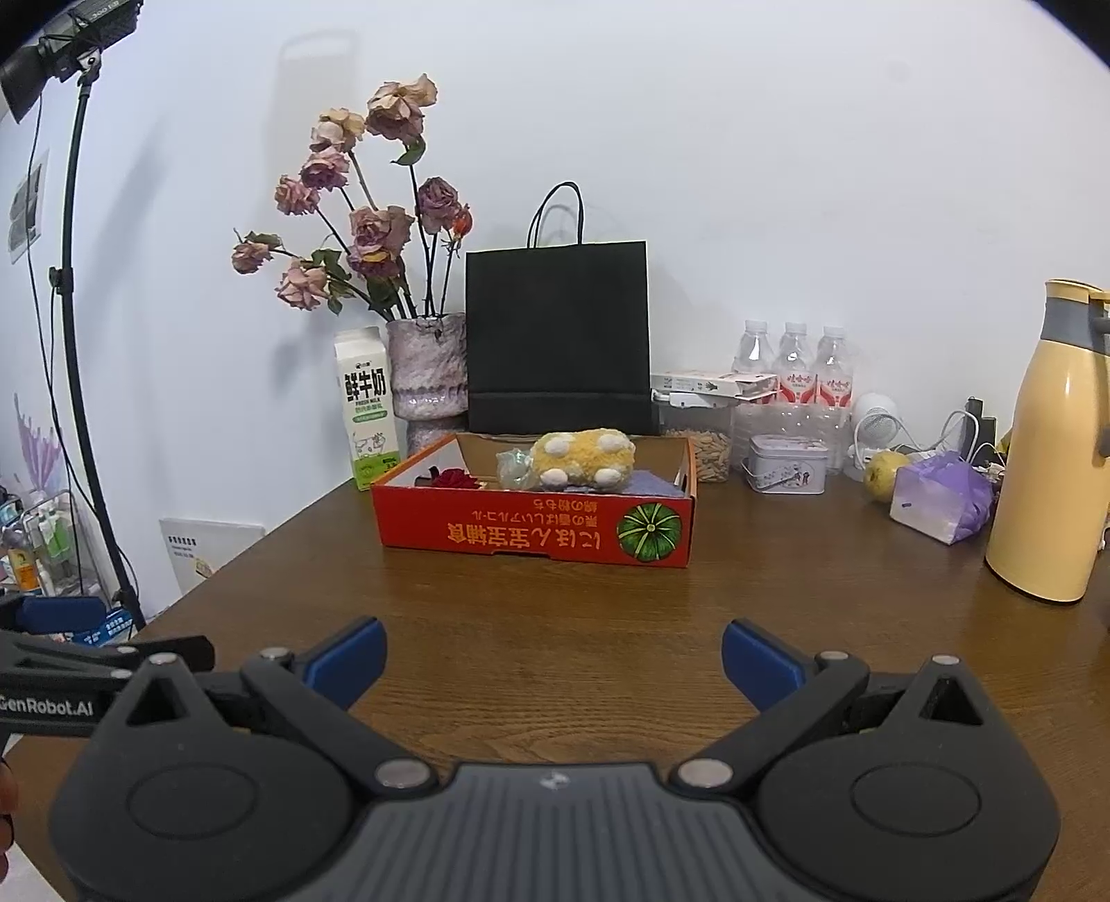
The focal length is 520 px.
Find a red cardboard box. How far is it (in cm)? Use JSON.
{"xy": [642, 531], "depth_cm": 46.4}
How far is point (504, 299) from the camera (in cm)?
65.6
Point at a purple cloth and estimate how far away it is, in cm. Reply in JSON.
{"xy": [950, 471], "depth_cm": 48.4}
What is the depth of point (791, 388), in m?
0.674
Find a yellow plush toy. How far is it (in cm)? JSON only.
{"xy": [595, 458], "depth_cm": 48.9}
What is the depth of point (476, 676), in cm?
33.9
